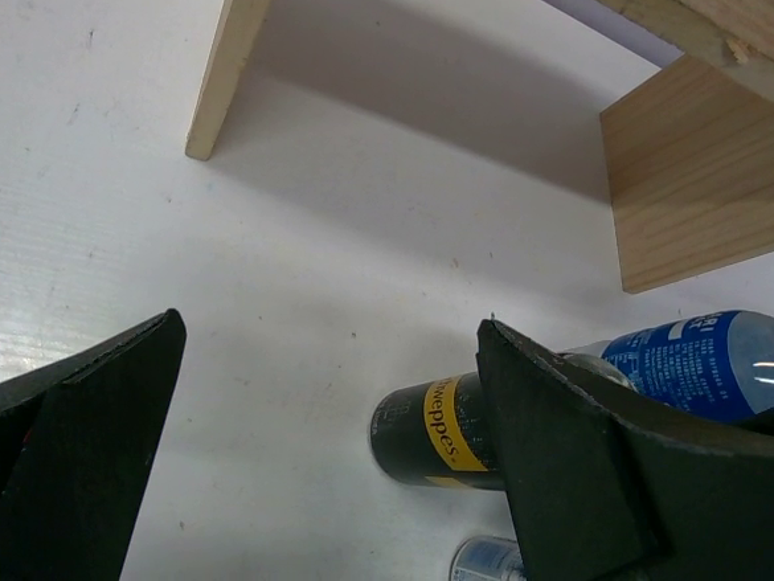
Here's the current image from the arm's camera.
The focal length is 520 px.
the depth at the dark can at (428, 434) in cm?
Roughly 25.4 centimetres.
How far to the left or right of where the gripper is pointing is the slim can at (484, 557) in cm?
Best guess: 8.4 centimetres right.
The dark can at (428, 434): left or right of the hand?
The answer is right.
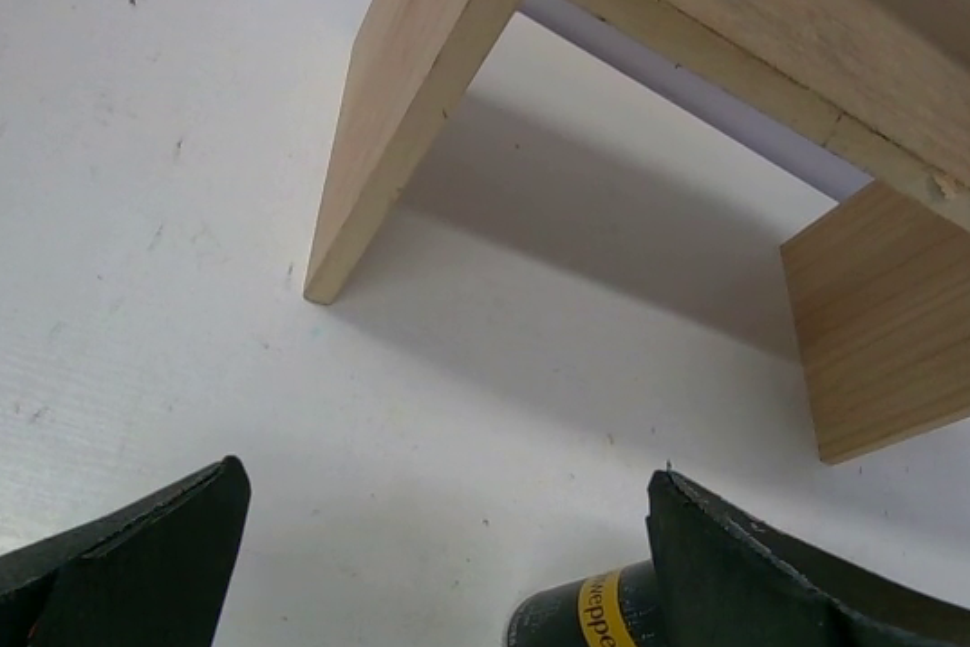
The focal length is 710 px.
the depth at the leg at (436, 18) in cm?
Roughly 24.6 centimetres.
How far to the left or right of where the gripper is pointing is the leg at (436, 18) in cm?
Best guess: 0.9 centimetres left.
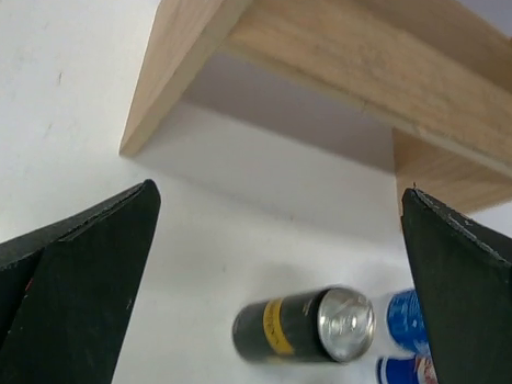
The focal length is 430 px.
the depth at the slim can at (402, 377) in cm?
Roughly 45.7 centimetres.
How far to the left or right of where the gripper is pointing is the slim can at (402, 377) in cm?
Best guess: 12.1 centimetres right.
